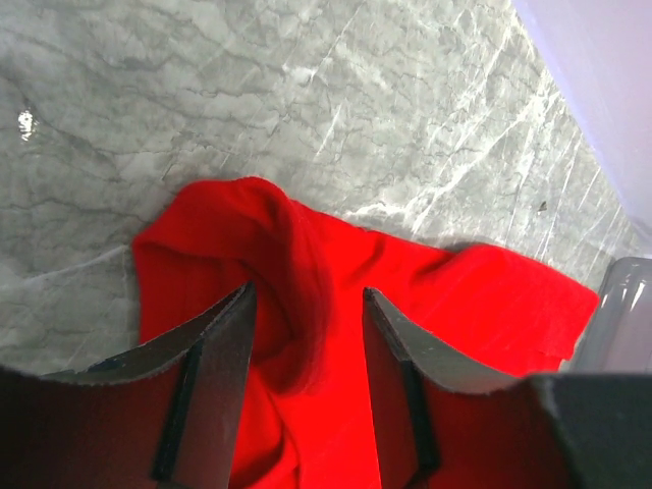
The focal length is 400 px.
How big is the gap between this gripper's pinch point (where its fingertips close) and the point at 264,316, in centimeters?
3.2

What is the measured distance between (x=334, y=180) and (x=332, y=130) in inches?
0.95

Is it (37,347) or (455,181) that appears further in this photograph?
(455,181)

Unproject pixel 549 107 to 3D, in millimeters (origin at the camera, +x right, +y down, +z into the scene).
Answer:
(190, -118, 333)

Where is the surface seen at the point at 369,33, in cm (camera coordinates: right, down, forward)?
(2.1, -10.1, 18.8)

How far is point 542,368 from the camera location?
0.482 m

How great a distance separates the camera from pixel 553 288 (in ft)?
1.403

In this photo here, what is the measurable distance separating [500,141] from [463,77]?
2.84 inches

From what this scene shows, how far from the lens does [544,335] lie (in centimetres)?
44.8

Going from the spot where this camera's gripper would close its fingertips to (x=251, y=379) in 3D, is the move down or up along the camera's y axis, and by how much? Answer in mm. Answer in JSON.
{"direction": "down", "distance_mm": 44}

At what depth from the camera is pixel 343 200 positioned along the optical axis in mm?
206

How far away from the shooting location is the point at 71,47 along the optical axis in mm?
117

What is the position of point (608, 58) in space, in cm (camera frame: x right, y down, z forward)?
(20.8, -13.8, 28.9)

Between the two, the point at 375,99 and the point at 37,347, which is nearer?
the point at 37,347

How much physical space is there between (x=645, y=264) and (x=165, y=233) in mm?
732

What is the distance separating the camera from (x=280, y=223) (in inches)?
6.01

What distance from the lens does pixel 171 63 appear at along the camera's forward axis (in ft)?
0.444

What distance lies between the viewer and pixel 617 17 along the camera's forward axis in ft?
0.824

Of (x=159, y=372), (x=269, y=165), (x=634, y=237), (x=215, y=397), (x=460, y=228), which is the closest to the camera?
(x=159, y=372)

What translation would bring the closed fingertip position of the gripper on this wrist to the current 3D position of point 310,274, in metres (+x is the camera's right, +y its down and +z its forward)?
(0.000, -0.007, 0.011)

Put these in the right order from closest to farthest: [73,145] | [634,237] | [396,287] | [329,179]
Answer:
[73,145], [329,179], [396,287], [634,237]

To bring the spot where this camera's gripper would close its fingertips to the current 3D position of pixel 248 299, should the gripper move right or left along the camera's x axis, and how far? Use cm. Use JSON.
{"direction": "left", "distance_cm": 1.9}

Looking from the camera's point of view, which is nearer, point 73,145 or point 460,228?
point 73,145

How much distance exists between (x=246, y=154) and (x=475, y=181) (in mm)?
186

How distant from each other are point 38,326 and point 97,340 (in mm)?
20

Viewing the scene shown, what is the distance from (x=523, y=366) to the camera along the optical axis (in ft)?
1.426

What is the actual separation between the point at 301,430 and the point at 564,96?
347 mm
